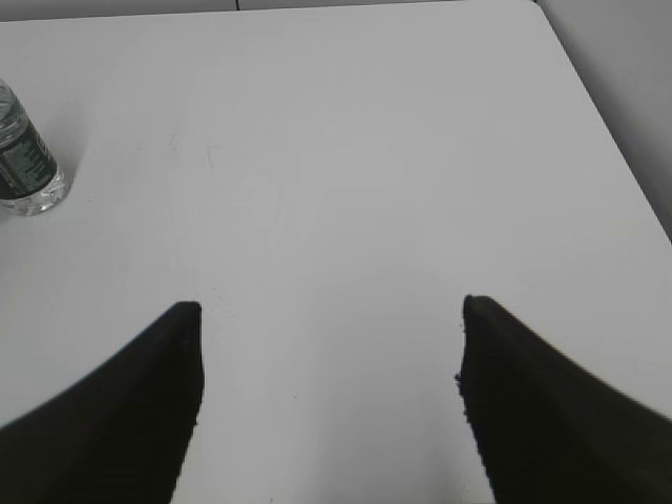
**Question:** You're trying to reach the bottle. Move left or right? Answer in JSON.
**Answer:** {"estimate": "left"}

